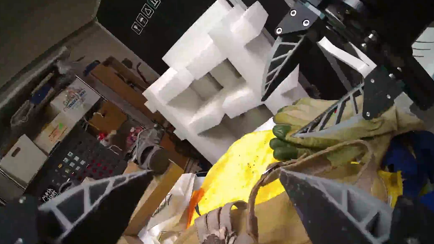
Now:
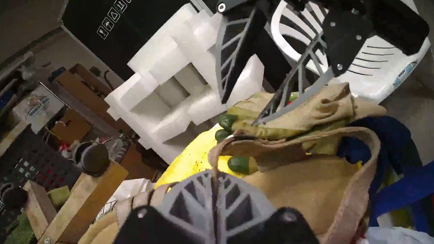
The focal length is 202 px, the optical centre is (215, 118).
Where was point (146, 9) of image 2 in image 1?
[179, 4]
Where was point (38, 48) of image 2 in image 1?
[72, 42]
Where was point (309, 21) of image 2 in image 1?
hidden
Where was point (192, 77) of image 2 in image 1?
[225, 70]
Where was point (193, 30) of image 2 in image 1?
[230, 27]
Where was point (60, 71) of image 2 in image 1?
[95, 64]
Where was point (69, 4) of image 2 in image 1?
[103, 1]
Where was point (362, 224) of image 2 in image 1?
hidden
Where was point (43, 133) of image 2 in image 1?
[81, 123]
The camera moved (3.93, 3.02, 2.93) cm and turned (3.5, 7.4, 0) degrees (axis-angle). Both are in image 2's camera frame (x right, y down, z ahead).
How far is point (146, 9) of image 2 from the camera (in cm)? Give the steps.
Match in image 1: (179, 4)
Lens distortion: too large to triangulate
Estimated depth ≈ 103.7 cm
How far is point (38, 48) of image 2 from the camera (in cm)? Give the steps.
Match in image 1: (72, 42)
Lens distortion: too large to triangulate
Estimated depth ≈ 216.4 cm
